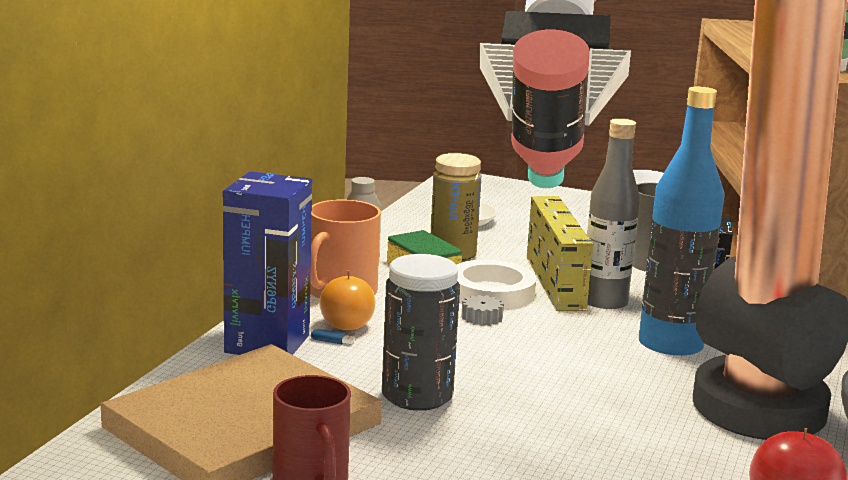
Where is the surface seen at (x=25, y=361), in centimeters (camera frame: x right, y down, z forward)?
(-45.6, 13.9, 141.3)

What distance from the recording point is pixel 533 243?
164.5 centimetres

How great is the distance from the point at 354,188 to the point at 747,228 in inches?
22.55

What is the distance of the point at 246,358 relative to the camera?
1289 mm

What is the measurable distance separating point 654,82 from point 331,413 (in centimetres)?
391.0

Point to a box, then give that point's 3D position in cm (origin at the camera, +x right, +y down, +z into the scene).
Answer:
(219,416), at (-19.3, 16.7, 116.8)

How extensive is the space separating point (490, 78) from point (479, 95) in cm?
378.9

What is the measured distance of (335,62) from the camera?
80.81 inches

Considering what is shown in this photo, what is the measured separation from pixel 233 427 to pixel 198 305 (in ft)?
2.084

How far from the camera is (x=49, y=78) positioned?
136.8 centimetres

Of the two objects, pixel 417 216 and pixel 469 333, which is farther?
pixel 417 216

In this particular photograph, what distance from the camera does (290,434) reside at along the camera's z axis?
1.066m

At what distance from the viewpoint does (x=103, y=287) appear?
1.533 m

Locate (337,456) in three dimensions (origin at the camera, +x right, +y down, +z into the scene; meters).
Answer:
(-0.076, 0.190, 1.082)

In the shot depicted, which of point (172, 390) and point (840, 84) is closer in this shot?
point (172, 390)

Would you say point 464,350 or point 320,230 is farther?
point 320,230

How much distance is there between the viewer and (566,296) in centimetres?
151.2

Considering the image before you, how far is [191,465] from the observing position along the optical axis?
1.089m
